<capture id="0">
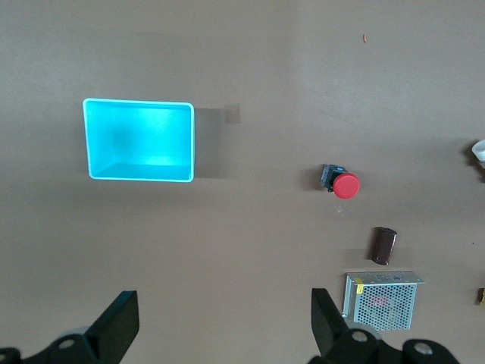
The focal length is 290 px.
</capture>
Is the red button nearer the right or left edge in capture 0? right
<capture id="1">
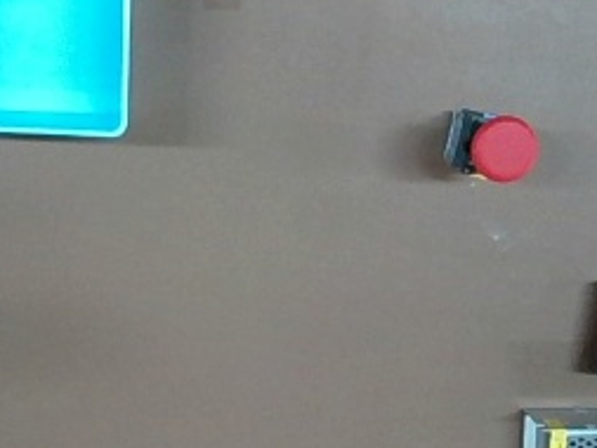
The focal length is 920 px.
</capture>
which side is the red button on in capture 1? right
